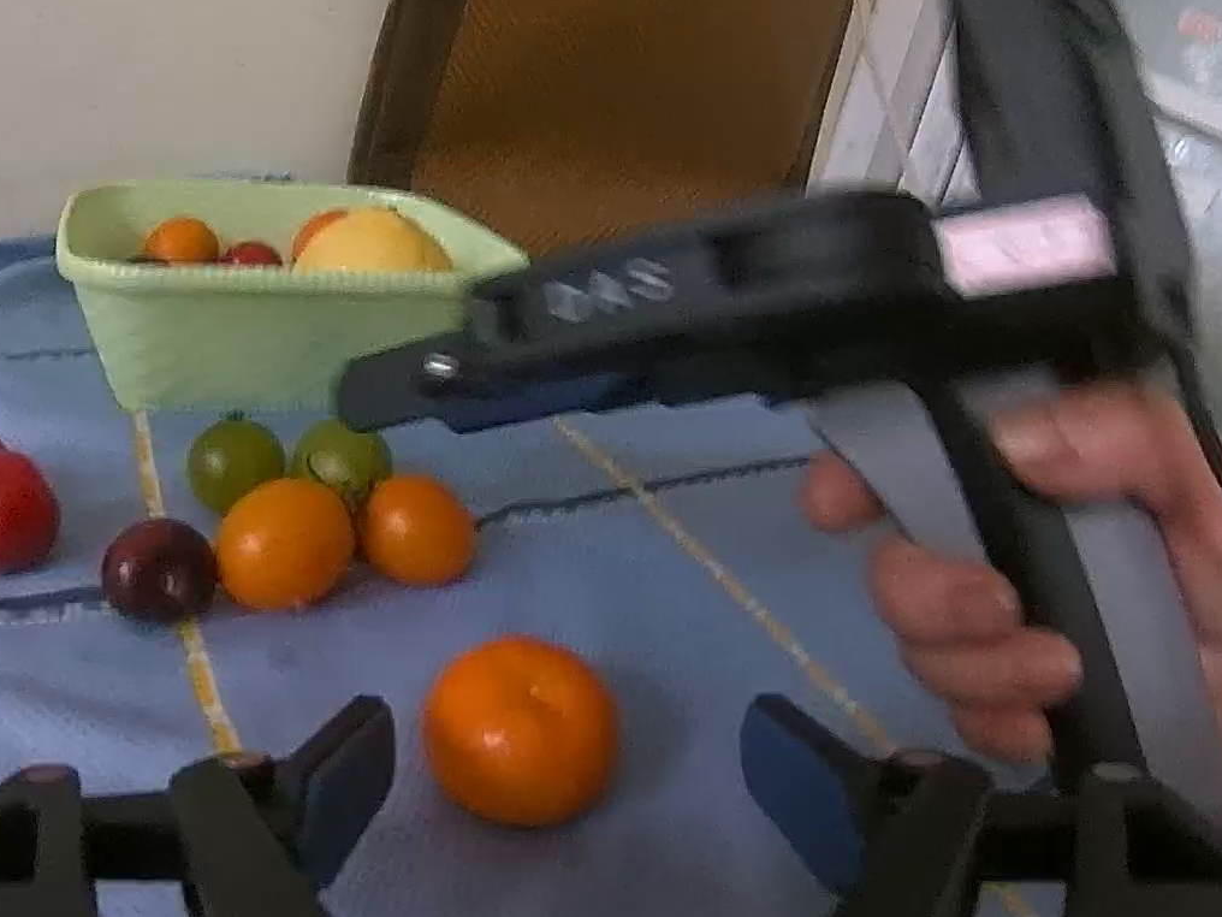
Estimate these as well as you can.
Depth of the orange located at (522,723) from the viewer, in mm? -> Maybe 160 mm.
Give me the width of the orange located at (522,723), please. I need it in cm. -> 4 cm or so.
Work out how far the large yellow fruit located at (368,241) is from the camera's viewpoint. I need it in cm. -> 30 cm from the camera.
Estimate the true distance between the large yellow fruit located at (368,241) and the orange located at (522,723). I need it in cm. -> Around 20 cm, point to point.
